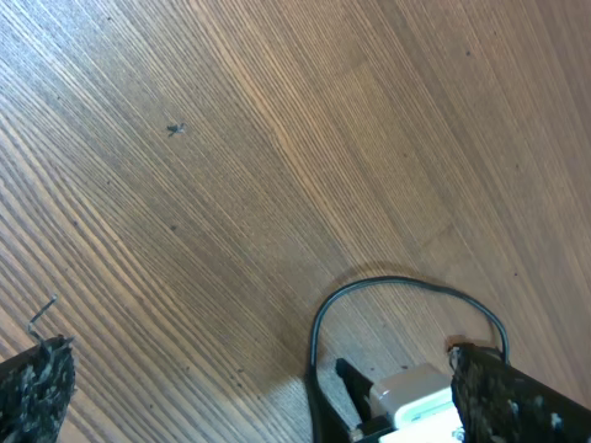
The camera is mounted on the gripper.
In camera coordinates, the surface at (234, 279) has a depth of 28.9 cm.
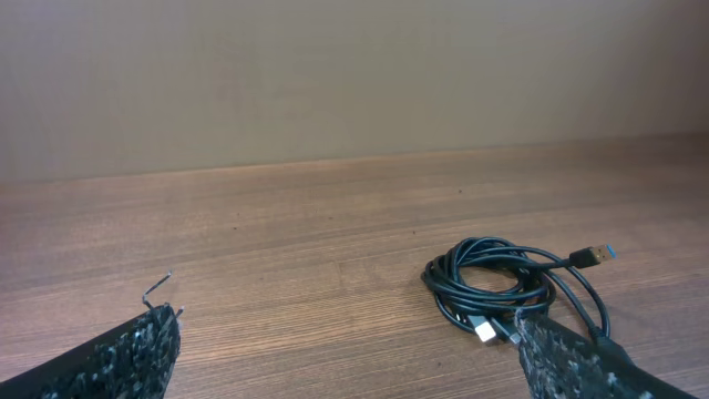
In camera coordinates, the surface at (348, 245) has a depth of 41.9 cm.
